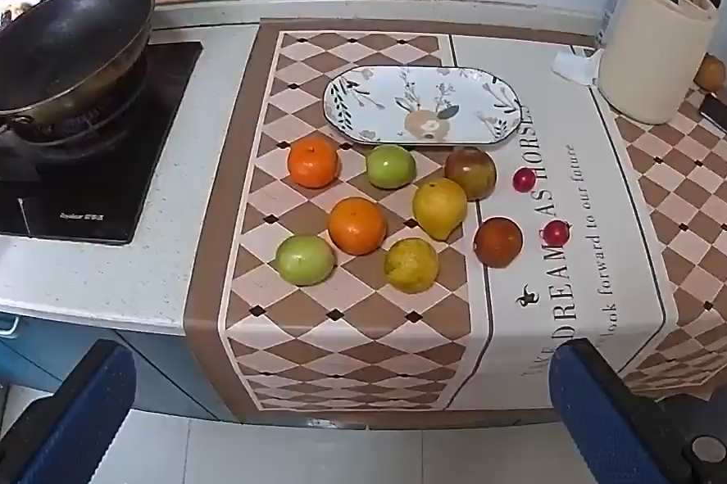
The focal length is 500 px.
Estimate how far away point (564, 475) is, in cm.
103.5
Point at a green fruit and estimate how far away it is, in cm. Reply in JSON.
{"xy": [303, 261], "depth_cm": 51.5}
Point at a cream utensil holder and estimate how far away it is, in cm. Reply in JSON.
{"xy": [658, 39], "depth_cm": 57.9}
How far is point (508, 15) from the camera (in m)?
0.81
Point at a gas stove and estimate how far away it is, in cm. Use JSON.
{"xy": [75, 180], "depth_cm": 63.3}
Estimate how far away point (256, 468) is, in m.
1.09
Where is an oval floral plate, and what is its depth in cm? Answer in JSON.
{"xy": [408, 106], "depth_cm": 69.5}
